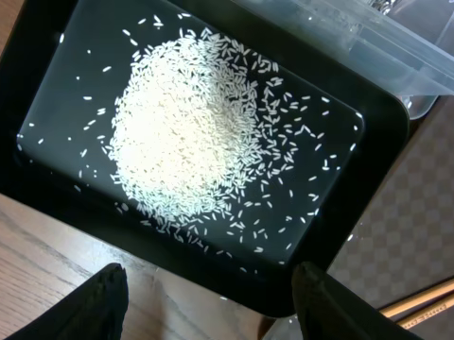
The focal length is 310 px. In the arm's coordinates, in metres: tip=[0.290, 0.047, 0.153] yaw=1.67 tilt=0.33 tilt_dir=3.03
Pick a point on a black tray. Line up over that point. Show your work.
Black tray: pixel (38, 180)
Where the gripper would land: (192, 184)
Offset right in the picture ≈ -0.124 m
Offset up in the picture ≈ 0.002 m
Picture right, in the arm's axes = (cos(yaw), sin(yaw)) = (cos(1.67), sin(1.67)) = (-0.099, 0.995)
Picture up, in the arm's axes = (-sin(yaw), cos(yaw)) = (-0.995, -0.099)
Move = offset right × picture right + offset up × picture up = -0.124 × (-0.099, 0.995) + 0.002 × (-0.995, -0.099) = (0.010, -0.124) m
Target = tip + move = (0.290, 0.047) + (0.010, -0.124) = (0.300, -0.077) m
Distance to move = √(0.010² + (-0.124)²) = 0.124 m
Lined up before moving (within 0.02 m)? 0.124 ≥ 0.02, so no
